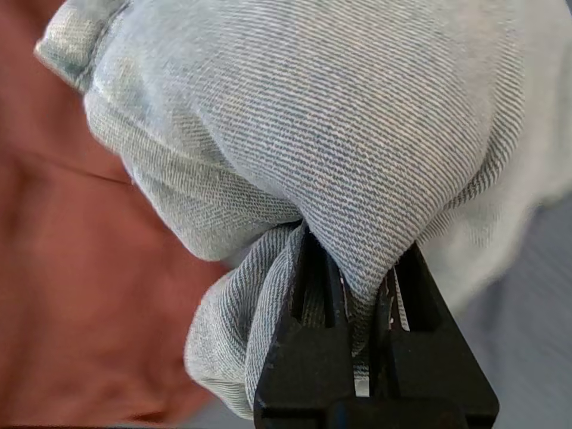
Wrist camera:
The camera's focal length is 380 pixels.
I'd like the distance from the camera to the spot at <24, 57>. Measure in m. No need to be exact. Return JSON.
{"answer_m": 0.33}
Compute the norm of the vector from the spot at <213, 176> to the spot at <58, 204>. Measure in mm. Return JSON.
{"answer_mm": 281}
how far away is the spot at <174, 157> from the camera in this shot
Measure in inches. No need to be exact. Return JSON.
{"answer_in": 4}
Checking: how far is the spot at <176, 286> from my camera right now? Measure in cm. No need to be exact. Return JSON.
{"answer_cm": 32}
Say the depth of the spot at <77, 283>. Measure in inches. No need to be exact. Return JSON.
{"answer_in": 13}
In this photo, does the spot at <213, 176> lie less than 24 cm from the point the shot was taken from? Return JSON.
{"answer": true}
